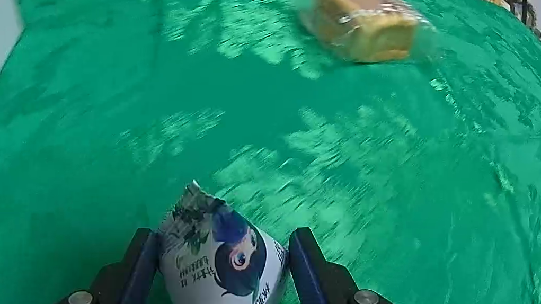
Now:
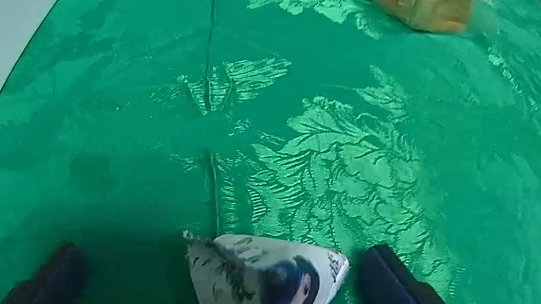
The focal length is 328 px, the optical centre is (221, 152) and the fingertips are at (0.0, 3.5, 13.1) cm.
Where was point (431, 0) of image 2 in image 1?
[368, 34]
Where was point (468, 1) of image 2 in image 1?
[409, 30]
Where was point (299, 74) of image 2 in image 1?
[231, 123]
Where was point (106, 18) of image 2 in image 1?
[58, 69]
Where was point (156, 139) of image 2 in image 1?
[100, 196]
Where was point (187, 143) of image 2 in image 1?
[126, 199]
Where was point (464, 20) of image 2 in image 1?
[407, 48]
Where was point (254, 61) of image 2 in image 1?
[189, 112]
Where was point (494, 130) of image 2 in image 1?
[429, 162]
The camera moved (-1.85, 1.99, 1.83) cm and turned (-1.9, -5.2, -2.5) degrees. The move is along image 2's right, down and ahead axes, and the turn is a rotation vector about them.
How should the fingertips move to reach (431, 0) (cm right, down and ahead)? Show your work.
In image 1: (368, 34)
Lens distortion: too large to triangulate
Depth ≈ 17.7 cm
Right of the camera ≈ 14.7 cm
Down from the camera ≈ -10.7 cm
From the fingertips = (right, down, depth) - fingertips = (14.7, -10.7, 17.7) - (0.0, 3.5, 13.1) = (14.7, -14.2, 4.6) cm
Between the fingers? no
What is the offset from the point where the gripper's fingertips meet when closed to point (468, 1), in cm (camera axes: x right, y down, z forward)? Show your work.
In image 1: (409, 30)
Lens distortion: too large to triangulate
Depth ≈ 18.2 cm
Right of the camera ≈ 19.3 cm
Down from the camera ≈ -11.8 cm
From the fingertips = (right, down, depth) - fingertips = (19.3, -11.8, 18.2) - (0.0, 3.5, 13.1) = (19.3, -15.3, 5.1) cm
Between the fingers? no
